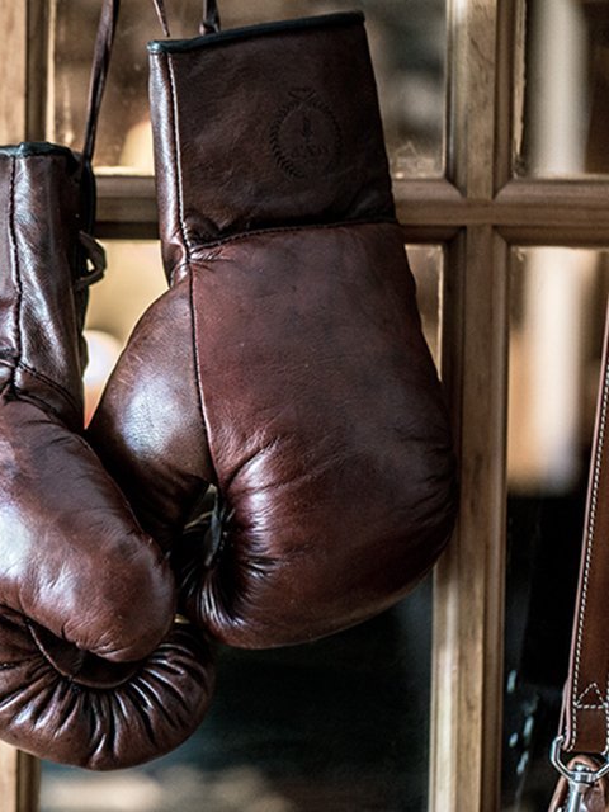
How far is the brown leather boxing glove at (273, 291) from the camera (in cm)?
129.5
